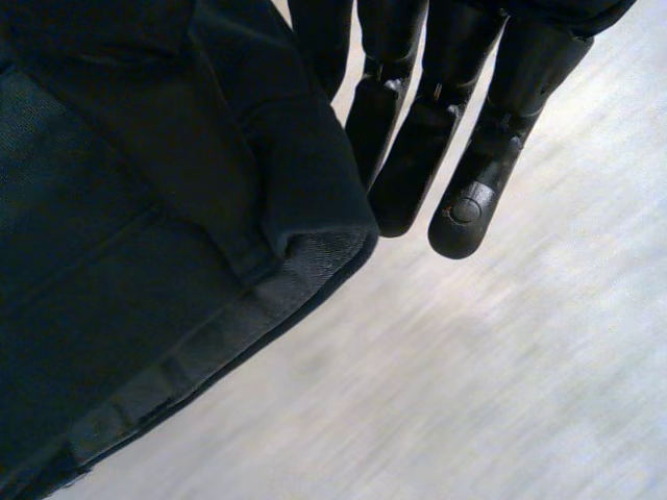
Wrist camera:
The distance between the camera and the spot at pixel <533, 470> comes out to 0.47 m.
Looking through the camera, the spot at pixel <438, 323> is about 0.52 m away.
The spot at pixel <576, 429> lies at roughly 0.48 m from the camera.
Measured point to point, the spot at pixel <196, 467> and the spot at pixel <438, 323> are 0.33 m apart.
